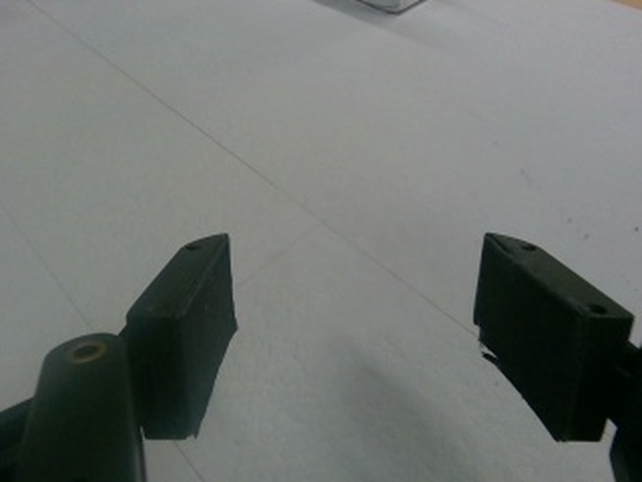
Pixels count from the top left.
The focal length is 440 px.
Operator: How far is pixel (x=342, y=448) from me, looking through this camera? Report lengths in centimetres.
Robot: 13.1 cm
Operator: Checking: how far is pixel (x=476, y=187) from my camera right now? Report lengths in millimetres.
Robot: 199 mm
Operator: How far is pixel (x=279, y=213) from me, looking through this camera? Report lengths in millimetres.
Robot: 189 mm
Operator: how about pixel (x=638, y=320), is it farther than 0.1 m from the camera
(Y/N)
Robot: Y
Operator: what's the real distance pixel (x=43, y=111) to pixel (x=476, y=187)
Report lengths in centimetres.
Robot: 22.7 cm
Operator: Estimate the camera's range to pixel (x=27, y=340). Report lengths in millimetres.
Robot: 151 mm
